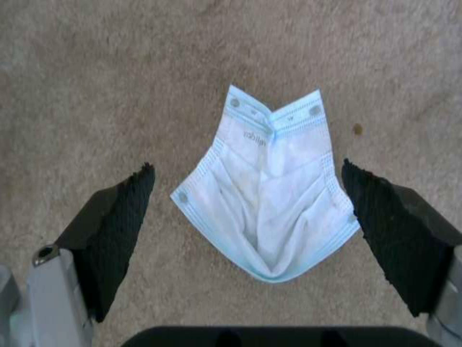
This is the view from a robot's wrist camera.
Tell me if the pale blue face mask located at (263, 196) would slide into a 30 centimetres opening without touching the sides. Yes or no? yes
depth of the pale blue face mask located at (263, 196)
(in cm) The depth is 18.0 centimetres.
